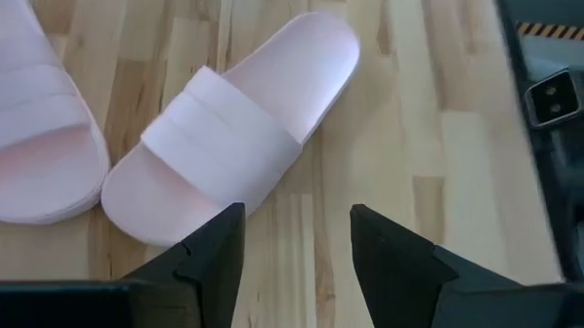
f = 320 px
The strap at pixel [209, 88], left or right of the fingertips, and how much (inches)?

Left by 2.1 in

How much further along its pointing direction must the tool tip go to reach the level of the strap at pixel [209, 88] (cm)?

Roughly 12.4 cm

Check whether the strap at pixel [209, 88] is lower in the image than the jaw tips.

No

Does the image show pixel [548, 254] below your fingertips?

Yes

